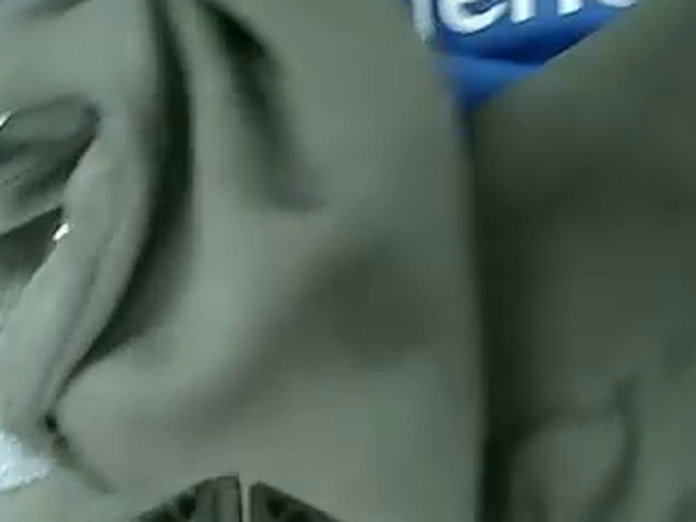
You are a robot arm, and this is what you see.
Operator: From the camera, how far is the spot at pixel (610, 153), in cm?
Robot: approximately 18.3 centimetres
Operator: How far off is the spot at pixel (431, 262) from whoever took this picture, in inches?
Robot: approximately 5.9 inches
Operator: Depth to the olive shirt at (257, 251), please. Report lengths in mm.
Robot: approximately 150 millimetres
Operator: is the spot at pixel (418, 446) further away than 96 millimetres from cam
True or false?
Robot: true
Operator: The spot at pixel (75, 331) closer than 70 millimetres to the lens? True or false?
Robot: false
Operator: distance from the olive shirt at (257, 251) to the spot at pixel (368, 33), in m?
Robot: approximately 0.041 metres
